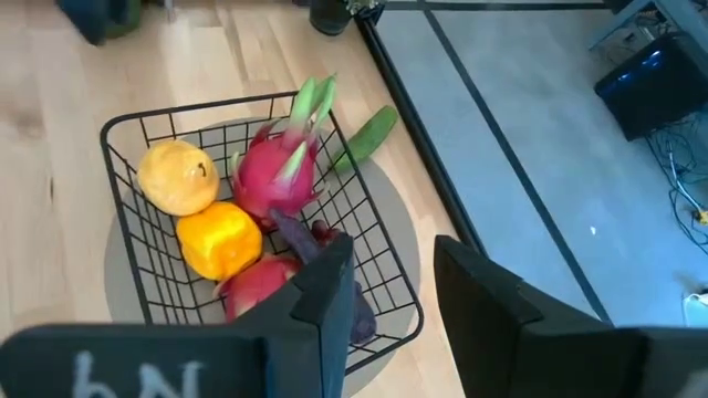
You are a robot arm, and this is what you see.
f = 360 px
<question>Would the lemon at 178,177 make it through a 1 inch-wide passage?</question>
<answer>no</answer>
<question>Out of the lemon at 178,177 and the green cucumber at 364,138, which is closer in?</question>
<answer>lemon</answer>
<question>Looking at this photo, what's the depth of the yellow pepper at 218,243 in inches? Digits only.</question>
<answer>13.8</answer>
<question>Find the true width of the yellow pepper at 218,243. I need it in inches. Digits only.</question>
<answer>3.2</answer>
